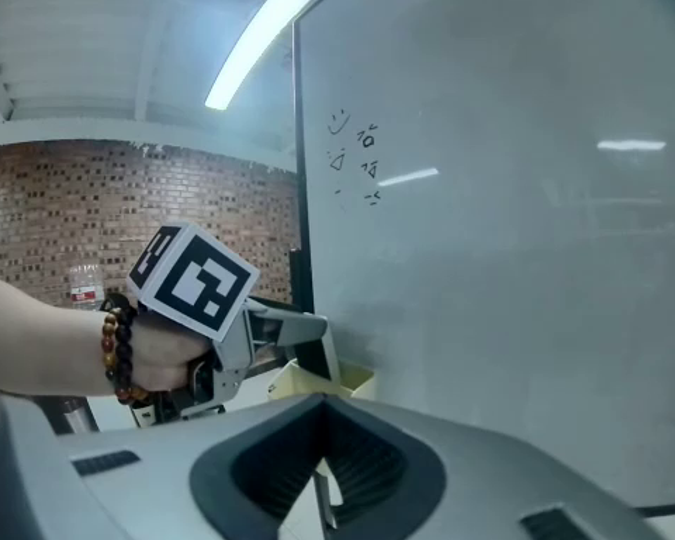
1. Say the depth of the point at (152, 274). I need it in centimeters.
About 10.9 centimeters.
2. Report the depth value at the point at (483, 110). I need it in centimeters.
About 15.8 centimeters.
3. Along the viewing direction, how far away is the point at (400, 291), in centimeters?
About 22.9 centimeters.
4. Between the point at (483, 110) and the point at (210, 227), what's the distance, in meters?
About 2.263 meters.
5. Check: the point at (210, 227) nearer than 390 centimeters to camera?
Yes.
